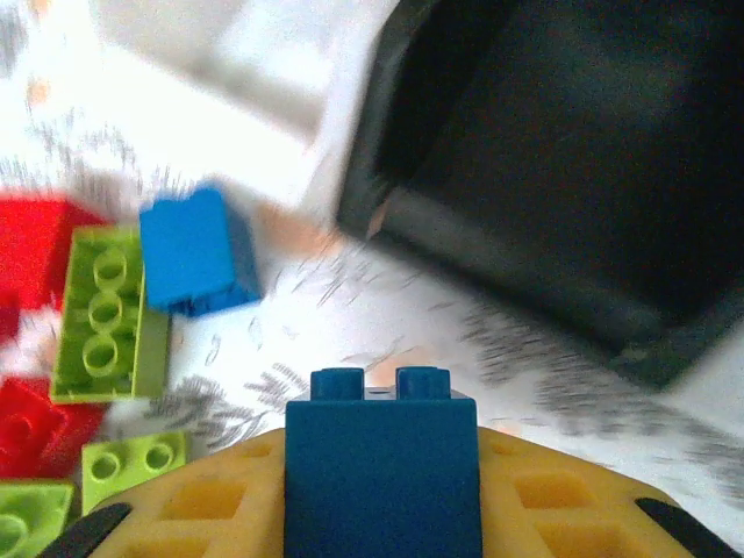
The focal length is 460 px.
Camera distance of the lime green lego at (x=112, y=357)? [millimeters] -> 170 millimeters.
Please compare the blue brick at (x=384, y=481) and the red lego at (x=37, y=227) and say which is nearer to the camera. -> Pretty sure it's the blue brick.
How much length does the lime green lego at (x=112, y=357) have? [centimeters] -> close to 6.5 centimeters
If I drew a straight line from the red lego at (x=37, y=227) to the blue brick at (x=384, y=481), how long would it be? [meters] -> I get 0.166 meters.
